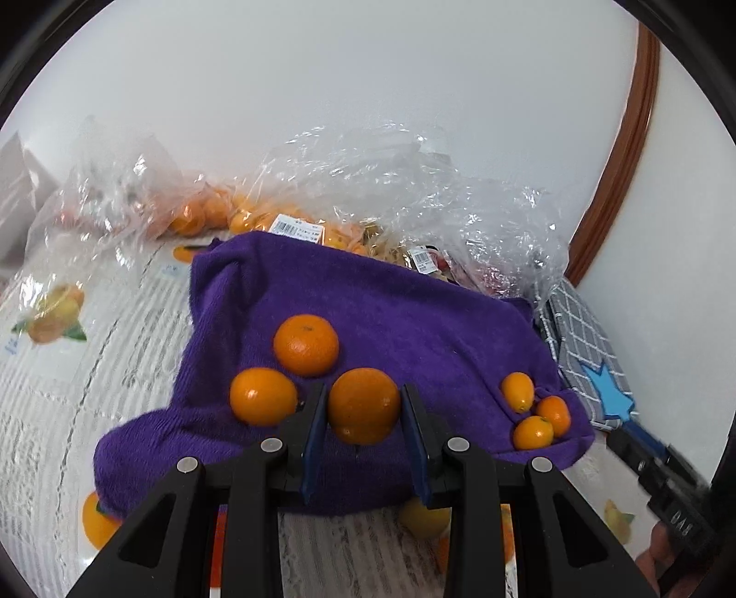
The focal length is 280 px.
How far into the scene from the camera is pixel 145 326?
159 millimetres

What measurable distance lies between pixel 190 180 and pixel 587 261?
812mm

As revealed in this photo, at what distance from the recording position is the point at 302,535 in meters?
0.107

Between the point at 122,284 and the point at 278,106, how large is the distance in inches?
11.47

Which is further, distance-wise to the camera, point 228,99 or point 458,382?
point 228,99

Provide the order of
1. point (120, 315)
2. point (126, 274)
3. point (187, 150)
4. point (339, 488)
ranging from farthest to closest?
point (187, 150)
point (126, 274)
point (120, 315)
point (339, 488)

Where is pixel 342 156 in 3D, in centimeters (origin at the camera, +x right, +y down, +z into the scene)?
(-2.6, -20.6, 31.7)

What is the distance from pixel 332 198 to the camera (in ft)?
1.080

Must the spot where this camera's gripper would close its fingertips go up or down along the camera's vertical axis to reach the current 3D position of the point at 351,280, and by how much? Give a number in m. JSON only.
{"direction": "up", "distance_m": 0.072}

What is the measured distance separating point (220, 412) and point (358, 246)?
24.4 cm

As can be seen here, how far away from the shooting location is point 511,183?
0.436 metres

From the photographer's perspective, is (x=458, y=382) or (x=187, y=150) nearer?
(x=458, y=382)

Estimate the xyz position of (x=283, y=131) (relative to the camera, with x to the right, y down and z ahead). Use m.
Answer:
(-0.107, -0.252, 0.310)

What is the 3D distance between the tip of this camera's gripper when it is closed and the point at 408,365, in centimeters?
10.2

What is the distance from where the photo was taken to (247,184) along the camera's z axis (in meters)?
0.286

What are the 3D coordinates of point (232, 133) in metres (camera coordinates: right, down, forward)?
(-0.175, -0.249, 0.291)

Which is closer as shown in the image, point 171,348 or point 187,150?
point 171,348

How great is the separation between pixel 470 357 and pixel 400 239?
6.59 inches

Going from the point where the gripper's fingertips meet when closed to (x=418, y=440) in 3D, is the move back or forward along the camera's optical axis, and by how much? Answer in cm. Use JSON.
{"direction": "back", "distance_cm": 5.0}

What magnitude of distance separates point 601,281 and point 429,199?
20.51 inches

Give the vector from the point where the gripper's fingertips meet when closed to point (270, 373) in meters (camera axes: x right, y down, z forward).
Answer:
(-0.048, -0.006, 0.009)

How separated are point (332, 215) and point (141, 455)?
1.003ft

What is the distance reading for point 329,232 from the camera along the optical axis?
0.982ft

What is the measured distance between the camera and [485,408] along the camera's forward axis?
217 millimetres

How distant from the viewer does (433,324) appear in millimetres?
287

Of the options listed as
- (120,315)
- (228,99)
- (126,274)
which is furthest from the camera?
(228,99)

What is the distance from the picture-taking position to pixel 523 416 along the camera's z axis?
0.700 ft
